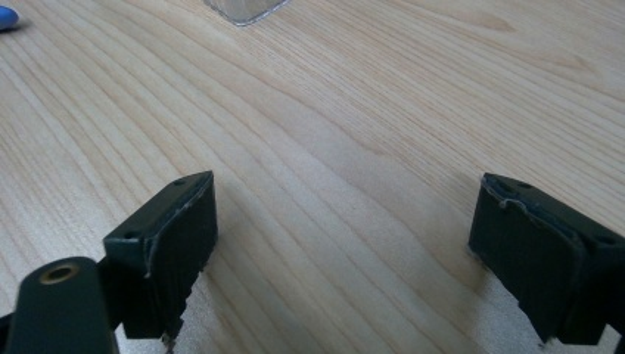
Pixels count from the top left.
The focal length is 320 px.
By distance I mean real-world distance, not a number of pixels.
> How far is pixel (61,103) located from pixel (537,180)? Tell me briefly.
About 18 cm, straight-line.
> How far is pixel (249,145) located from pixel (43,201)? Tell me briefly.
About 7 cm, straight-line.
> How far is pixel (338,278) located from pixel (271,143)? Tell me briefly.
About 5 cm, straight-line.
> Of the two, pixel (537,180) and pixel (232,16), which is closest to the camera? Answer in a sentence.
Pixel (537,180) is nearer the lens.
